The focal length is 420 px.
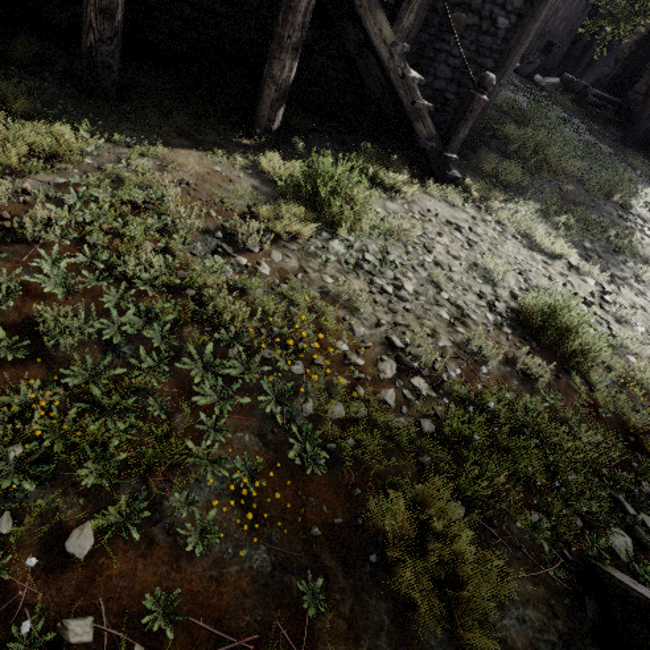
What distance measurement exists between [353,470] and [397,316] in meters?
2.03

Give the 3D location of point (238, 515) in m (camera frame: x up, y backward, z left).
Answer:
(-1.16, -2.56, 0.53)

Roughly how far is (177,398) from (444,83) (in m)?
9.23

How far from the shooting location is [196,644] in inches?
81.0

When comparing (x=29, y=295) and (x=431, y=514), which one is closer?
(x=431, y=514)

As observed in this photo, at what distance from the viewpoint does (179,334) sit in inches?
131

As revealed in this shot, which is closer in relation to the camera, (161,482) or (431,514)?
(161,482)

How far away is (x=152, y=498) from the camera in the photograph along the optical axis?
2.43 metres

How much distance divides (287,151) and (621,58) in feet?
90.7

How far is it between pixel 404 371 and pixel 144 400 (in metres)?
2.35

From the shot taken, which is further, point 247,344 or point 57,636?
point 247,344

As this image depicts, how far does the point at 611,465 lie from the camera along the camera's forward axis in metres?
4.27

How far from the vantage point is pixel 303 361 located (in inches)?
144

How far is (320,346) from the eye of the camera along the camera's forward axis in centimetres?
387

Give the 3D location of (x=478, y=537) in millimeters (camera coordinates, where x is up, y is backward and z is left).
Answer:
(-1521, -3130, -1092)

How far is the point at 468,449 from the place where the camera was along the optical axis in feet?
12.1

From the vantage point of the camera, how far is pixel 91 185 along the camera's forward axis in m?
4.19

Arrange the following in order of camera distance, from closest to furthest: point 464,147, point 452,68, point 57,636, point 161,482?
point 57,636
point 161,482
point 452,68
point 464,147

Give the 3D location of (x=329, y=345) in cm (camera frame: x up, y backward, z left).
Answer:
(-19, -393, -3)

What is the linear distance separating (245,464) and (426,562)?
130cm

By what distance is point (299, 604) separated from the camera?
236cm

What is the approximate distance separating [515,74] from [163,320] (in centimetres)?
2320

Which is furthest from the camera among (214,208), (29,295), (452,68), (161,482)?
(452,68)
